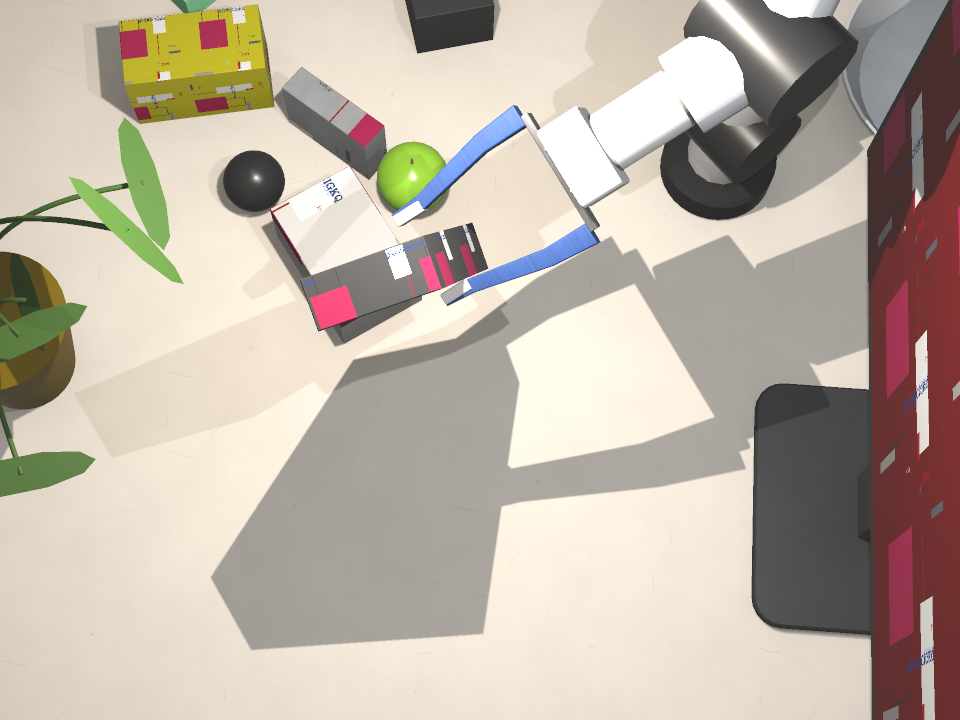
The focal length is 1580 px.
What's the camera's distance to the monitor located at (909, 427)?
About 119.1 centimeters from the camera.

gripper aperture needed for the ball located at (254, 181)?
Somewhere near 5.5 centimeters.

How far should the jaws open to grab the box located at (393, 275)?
Probably around 3.7 centimeters.

